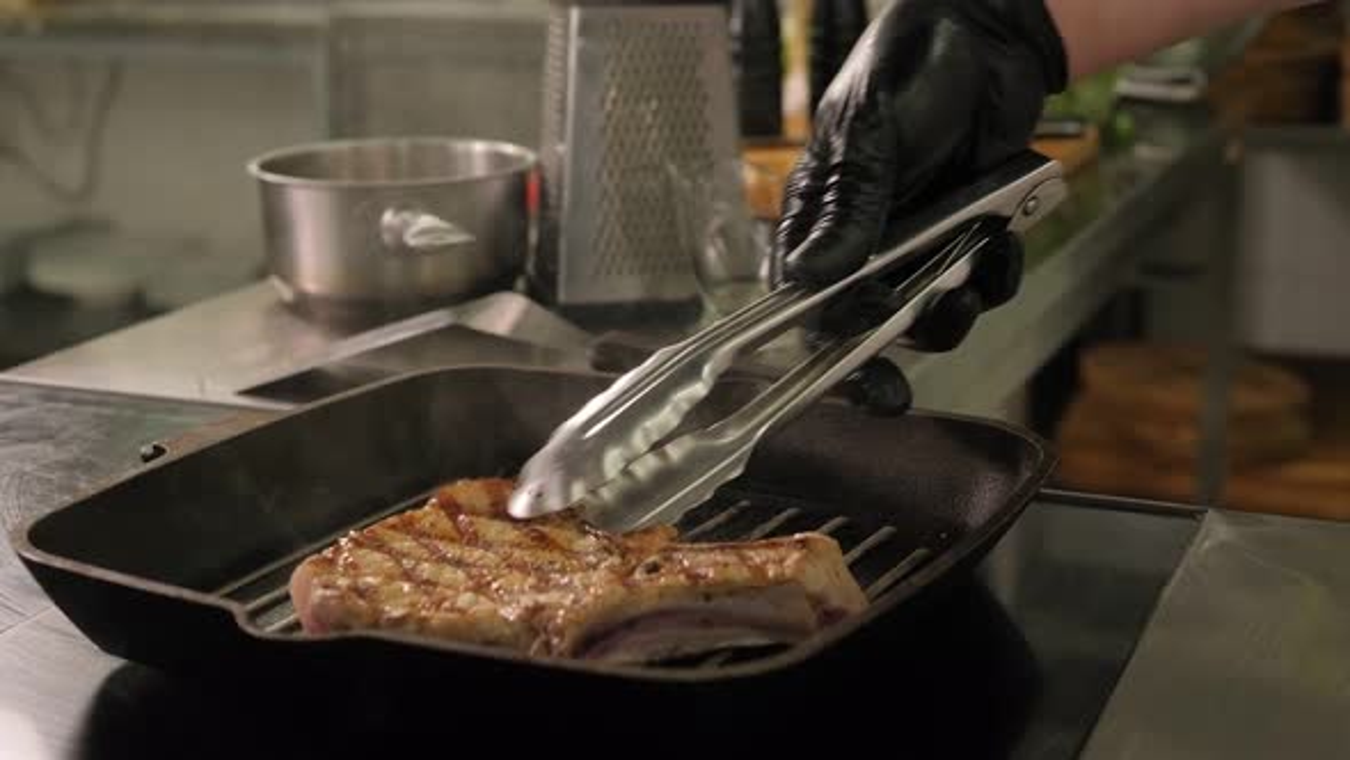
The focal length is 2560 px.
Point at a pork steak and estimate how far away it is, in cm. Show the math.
Pixel: (570, 584)
Opposite edges: (296, 571), (863, 598)
Size in the image = sqrt((863 - 296)**2 + (598 - 571)**2) = 568 px
Actual size ~ 18.5 cm
Depth = focal length * actual size / size in the image = 2560 * 18.5 / 568 = 83.4 cm
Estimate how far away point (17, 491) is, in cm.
103.0
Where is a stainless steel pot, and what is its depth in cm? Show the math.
Pixel: (394, 220)
Opposite edges: (264, 227), (529, 211)
Size in the image = sqrt((529 - 264)**2 + (227 - 211)**2) = 265 px
Actual size ~ 13.7 cm
Depth = focal length * actual size / size in the image = 2560 * 13.7 / 265 = 132.3 cm
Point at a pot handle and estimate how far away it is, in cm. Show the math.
Pixel: (419, 232)
Opposite edges: (380, 225), (474, 239)
Size in the image = sqrt((474 - 380)**2 + (239 - 225)**2) = 95 px
Actual size ~ 4.8 cm
Depth = focal length * actual size / size in the image = 2560 * 4.8 / 95 = 129.3 cm
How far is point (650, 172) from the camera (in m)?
1.358
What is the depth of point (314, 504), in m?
0.976
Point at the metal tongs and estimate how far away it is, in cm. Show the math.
Pixel: (685, 371)
Opposite edges: (525, 518), (1060, 170)
Size in the image = sqrt((1060 - 525)**2 + (518 - 170)**2) = 638 px
Actual size ~ 22.5 cm
Depth = focal length * actual size / size in the image = 2560 * 22.5 / 638 = 90.3 cm
